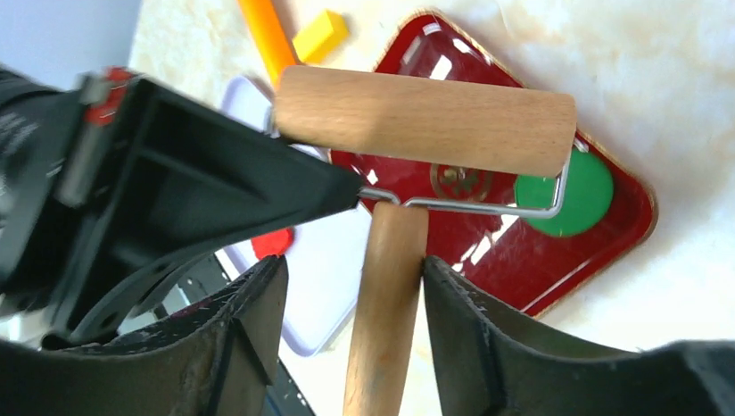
- larger camera distance the point at (446, 307) or the point at (165, 251): point at (165, 251)
- the point at (93, 89) depth value (centimeters): 12.4
- distance camera to the point at (228, 233) (centimeters): 14.6
- the point at (407, 124)/the point at (643, 122) farther from lens: point at (643, 122)
